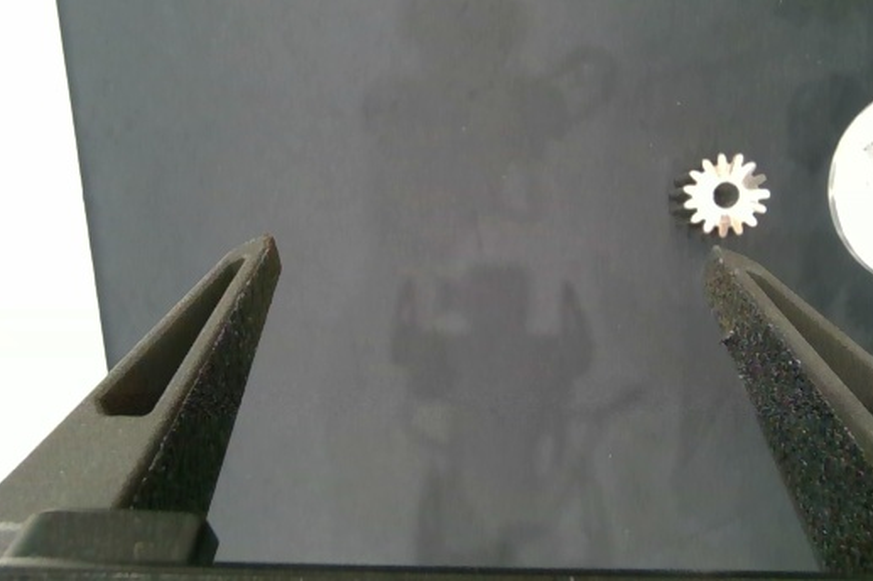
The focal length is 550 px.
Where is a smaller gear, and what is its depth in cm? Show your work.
Location: (721, 193)
Endpoints: (691, 223), (753, 173)
Apparent size = sqrt((753 - 691)^2 + (223 - 173)^2) = 80 px
Actual size ≈ 4.8 cm
Depth = focal length * actual size / apparent size = 550 * 4.8 / 80 = 33.0 cm
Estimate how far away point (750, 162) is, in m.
0.336
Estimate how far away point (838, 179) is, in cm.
35.2
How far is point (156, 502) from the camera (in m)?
0.071
